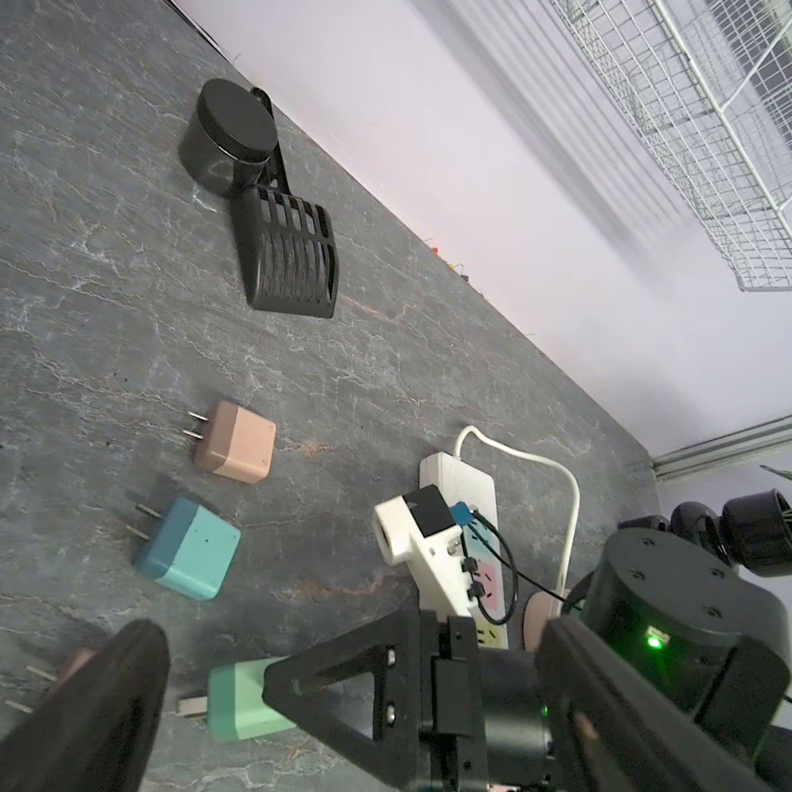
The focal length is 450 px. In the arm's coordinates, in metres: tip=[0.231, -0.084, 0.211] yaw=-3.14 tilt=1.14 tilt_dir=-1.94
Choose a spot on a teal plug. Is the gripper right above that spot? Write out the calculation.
Teal plug: pixel (187, 556)
Going straight down, the gripper lands at: (108, 661)
Error right in the picture ≈ 0.022 m
Error up in the picture ≈ 0.047 m
Picture right, in the arm's axes = (cos(yaw), sin(yaw)) = (cos(-3.14), sin(-3.14)) = (-1.000, -0.002)
Picture up, in the arm's axes = (-sin(yaw), cos(yaw)) = (0.002, -1.000)
Move = error right * picture right + error up * picture up = 0.022 * (-1.000, -0.002) + 0.047 * (0.002, -1.000) = (-0.022, -0.047) m
Target = tip + move = (0.231, -0.084) + (-0.022, -0.047) = (0.209, -0.131) m
Length of the move = sqrt((-0.022)^2 + (-0.047)^2) = 0.052 m
Lined up (within 0.02 m)? 0.052 >= 0.02, so no
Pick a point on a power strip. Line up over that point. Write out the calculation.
Power strip: pixel (464, 482)
Going straight down, the gripper lands at: (108, 661)
Error right in the picture ≈ 0.261 m
Error up in the picture ≈ 0.138 m
Picture right, in the arm's axes = (cos(yaw), sin(yaw)) = (cos(-3.14), sin(-3.14)) = (-1.000, -0.002)
Picture up, in the arm's axes = (-sin(yaw), cos(yaw)) = (0.002, -1.000)
Move = error right * picture right + error up * picture up = 0.261 * (-1.000, -0.002) + 0.138 * (0.002, -1.000) = (-0.261, -0.139) m
Target = tip + move = (0.231, -0.084) + (-0.261, -0.139) = (-0.030, -0.223) m
Length of the move = sqrt((-0.261)^2 + (-0.139)^2) = 0.296 m
Lined up before the move (within 0.02 m)? 0.296 >= 0.02, so no
